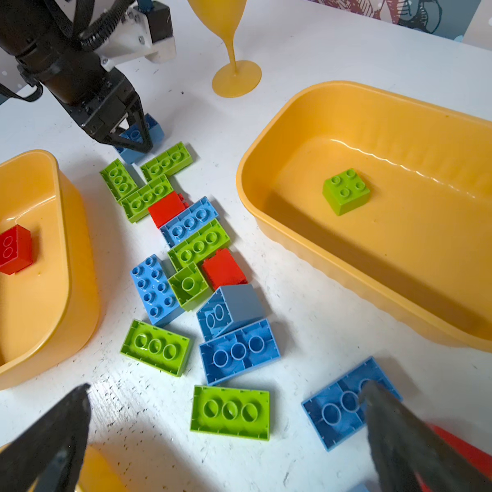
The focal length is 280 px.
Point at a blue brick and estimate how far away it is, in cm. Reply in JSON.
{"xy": [242, 351], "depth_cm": 24.0}
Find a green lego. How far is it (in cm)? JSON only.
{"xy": [228, 411], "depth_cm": 22.7}
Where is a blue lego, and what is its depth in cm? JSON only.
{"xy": [231, 310], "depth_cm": 23.0}
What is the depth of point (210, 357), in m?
0.241
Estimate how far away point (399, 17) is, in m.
0.395
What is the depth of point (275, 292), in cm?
26.7
